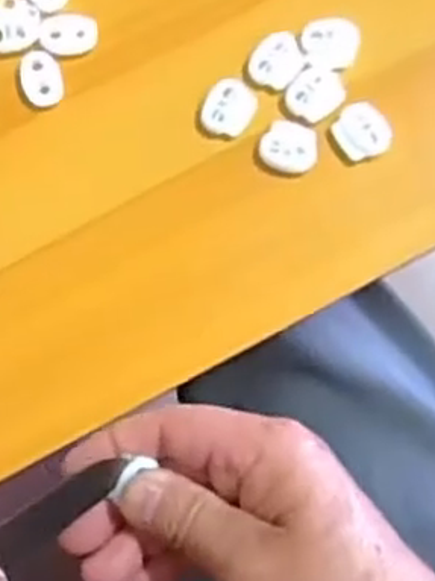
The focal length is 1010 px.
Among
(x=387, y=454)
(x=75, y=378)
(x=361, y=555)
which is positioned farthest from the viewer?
(x=387, y=454)

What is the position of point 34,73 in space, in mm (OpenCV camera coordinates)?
(-75, -88, 413)

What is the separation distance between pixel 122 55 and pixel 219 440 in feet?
0.543

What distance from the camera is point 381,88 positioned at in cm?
41.4

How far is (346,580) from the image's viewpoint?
328 mm

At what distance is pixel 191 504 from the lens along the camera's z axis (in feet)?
1.176

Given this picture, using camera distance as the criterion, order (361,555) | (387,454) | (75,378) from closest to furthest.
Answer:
1. (361,555)
2. (75,378)
3. (387,454)

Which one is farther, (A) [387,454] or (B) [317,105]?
(A) [387,454]

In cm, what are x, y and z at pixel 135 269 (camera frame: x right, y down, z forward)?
(-3.3, -0.8, 41.0)

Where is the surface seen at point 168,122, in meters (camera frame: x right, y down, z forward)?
(-0.020, -0.068, 0.415)

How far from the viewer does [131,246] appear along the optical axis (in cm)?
41.0

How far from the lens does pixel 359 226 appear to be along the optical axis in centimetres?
40.7

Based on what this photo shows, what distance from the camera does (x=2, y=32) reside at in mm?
415

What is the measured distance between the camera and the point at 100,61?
16.34 inches

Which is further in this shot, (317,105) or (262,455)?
(317,105)

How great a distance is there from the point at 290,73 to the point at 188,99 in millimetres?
42

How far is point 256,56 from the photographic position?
0.417 metres

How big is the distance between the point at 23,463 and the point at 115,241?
3.81 inches

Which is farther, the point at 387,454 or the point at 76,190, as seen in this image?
the point at 387,454

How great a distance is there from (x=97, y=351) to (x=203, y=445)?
0.072m

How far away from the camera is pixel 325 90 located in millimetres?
415

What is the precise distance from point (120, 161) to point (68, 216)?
0.100 feet
